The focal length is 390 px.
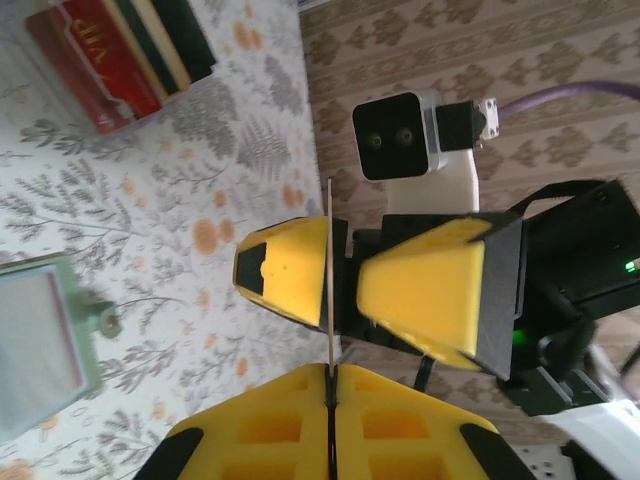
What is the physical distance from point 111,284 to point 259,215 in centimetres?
24.7

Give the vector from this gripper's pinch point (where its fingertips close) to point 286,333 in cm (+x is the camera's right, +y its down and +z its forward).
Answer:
(-5.6, 10.2, 47.8)

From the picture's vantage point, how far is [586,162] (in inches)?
24.95

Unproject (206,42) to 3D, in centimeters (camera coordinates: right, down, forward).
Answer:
(-10.3, -17.5, 34.1)

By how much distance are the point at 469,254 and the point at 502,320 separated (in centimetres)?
3.1

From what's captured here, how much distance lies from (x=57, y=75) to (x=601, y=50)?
0.744 m

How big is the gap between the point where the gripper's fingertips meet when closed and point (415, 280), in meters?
0.040

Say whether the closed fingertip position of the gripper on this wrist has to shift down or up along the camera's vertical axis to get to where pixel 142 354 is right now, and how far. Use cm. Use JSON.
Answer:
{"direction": "down", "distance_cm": 6.5}

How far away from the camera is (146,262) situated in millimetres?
353

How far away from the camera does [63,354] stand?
0.271m

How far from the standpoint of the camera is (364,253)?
8.53 inches

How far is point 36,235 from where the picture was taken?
268 mm

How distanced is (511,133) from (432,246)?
2.128 ft

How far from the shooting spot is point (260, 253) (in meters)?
0.167

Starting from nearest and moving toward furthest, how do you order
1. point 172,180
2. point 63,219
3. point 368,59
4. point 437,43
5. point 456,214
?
point 456,214 < point 63,219 < point 172,180 < point 437,43 < point 368,59

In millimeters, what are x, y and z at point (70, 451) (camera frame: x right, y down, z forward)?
(-180, 150, 274)

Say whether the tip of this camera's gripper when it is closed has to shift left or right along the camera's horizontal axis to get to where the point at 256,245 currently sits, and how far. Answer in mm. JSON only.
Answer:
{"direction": "left", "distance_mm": 30}

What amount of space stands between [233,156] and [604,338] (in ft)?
2.144

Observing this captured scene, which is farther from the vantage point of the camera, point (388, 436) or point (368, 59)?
point (368, 59)

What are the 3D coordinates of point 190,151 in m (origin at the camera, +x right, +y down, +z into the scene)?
(-0.144, -0.097, 0.422)

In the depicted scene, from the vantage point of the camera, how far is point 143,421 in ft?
1.088

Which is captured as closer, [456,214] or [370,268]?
[370,268]

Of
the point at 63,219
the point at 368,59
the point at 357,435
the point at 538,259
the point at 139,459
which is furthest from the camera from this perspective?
the point at 368,59

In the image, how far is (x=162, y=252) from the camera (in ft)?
1.218

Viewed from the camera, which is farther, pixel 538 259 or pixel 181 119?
pixel 181 119

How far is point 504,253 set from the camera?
0.420ft

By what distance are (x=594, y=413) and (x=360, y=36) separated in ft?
2.386
